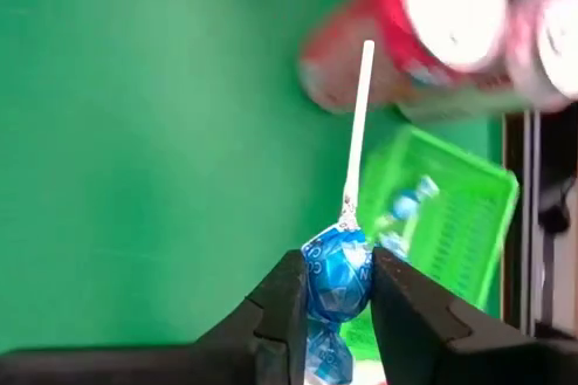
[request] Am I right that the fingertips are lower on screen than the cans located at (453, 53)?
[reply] Yes.
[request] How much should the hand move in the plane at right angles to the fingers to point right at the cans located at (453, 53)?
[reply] Right 6.0 cm and up 6.2 cm.
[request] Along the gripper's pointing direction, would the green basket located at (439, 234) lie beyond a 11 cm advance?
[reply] Yes.
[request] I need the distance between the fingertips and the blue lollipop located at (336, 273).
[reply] Approximately 1.4 cm.
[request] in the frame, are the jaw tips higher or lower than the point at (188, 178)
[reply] Lower.
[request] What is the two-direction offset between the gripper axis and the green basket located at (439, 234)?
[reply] Right 10.9 cm and down 7.8 cm.
